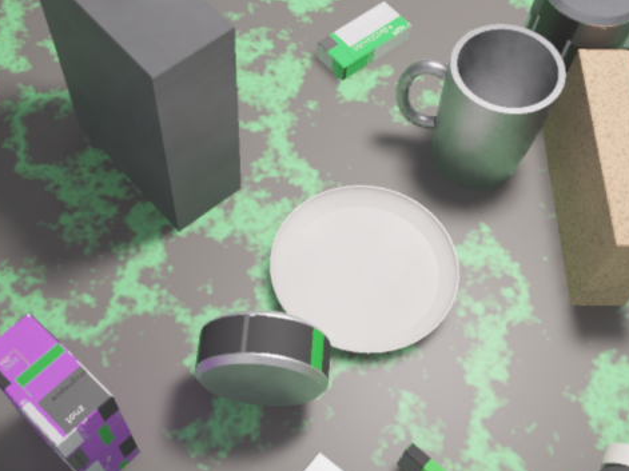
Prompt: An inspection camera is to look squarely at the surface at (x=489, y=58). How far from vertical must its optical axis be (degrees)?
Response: 89

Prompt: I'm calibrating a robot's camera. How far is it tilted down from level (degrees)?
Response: 60

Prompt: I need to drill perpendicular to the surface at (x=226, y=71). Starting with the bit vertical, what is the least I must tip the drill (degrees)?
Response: 90

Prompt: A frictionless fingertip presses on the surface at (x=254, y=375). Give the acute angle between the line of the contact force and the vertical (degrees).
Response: 90

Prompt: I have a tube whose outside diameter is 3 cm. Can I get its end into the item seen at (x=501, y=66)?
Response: yes

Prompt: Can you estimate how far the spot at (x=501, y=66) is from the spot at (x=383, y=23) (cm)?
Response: 12

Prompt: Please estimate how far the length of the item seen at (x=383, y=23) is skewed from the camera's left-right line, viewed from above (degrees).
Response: 40

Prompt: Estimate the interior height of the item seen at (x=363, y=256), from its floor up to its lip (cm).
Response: 1

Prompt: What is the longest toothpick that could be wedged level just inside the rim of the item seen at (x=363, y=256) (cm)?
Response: 13

